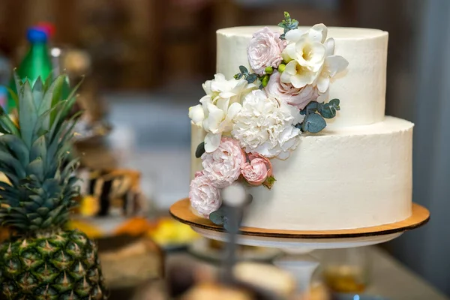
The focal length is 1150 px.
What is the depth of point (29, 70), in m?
1.59
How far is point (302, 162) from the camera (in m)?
1.10
